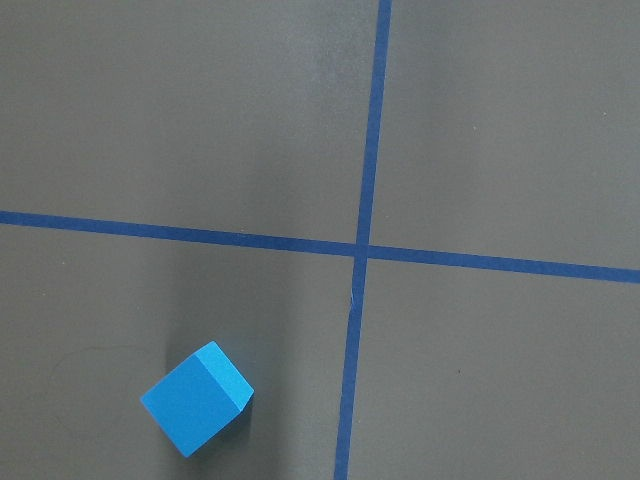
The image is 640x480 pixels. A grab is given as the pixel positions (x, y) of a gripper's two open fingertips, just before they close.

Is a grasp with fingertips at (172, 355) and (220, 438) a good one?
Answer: Yes

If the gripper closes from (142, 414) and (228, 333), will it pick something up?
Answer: Yes

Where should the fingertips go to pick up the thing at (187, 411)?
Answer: [[182, 349], [233, 426]]

